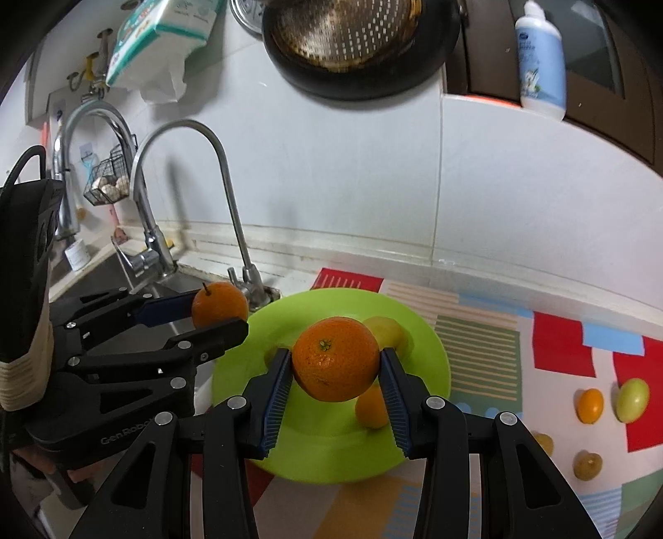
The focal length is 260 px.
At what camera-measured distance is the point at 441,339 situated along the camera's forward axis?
10.04 inches

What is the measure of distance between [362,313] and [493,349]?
0.153 meters

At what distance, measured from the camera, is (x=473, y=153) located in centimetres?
21.5

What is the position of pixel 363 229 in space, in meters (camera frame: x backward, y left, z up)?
(-0.330, -0.037, 0.073)

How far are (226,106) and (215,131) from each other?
0.166 feet

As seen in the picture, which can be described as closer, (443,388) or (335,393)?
(335,393)

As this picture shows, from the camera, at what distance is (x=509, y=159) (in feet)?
0.652

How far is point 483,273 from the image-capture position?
279 mm

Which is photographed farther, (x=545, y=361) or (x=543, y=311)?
(x=543, y=311)

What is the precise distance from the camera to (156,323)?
14.0cm

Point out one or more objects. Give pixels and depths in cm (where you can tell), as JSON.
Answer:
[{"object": "patterned mat", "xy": [476, 356], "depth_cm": 22.9}, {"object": "small orange fruit", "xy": [590, 405]}]

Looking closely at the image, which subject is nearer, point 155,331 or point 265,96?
point 265,96

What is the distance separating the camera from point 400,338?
212mm

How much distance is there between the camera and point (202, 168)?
0.383 m

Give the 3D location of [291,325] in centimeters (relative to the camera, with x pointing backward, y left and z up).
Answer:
(-27.8, 4.8, -4.5)

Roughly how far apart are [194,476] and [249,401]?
0.158 meters

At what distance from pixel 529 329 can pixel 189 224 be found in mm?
635

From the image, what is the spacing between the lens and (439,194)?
0.854ft
